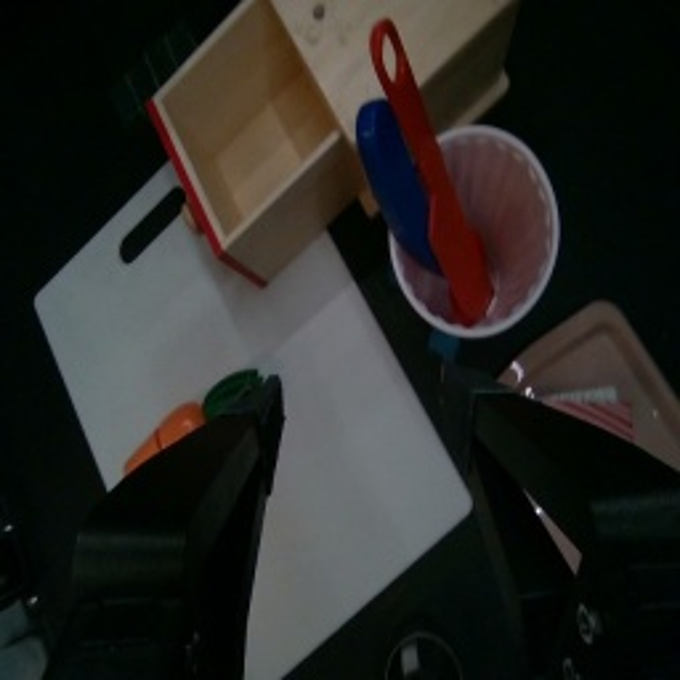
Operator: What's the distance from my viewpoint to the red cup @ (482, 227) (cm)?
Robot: 31.6 cm.
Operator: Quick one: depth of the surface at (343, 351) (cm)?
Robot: 37.6 cm.
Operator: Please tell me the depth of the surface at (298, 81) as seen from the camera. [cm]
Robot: 39.9 cm.
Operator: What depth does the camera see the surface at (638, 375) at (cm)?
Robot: 33.9 cm.
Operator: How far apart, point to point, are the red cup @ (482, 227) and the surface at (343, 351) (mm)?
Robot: 140 mm.
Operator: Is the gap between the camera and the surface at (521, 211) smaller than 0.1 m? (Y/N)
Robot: N.
